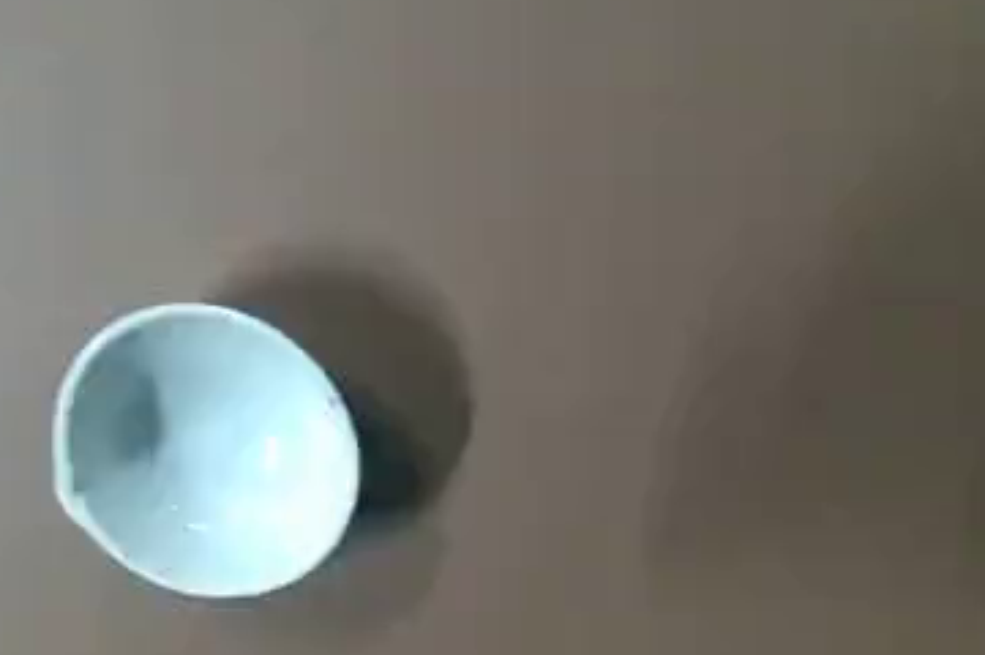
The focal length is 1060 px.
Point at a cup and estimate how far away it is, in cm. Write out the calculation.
Pixel: (208, 454)
Endpoints: (53, 450), (356, 450)
Apparent span = 356 − 53 = 303 px
True span ≈ 6.6 cm
Depth = focal length × true span ÷ apparent span = 1060 × 6.6 ÷ 303 = 23.1 cm
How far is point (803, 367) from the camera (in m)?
0.218
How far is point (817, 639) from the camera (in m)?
0.240
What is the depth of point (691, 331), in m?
0.219
